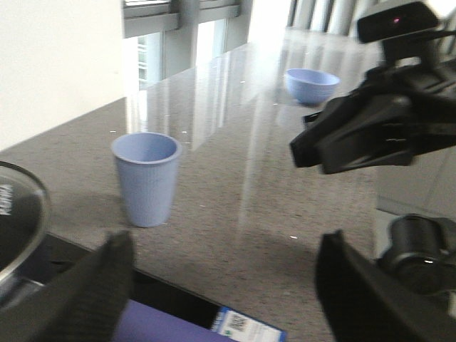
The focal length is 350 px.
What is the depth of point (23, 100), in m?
0.60
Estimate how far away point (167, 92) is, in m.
0.95
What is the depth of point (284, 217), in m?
0.53
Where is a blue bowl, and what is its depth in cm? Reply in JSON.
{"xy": [311, 85], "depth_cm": 93.2}
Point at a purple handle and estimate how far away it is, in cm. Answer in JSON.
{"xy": [164, 330], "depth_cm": 26.5}
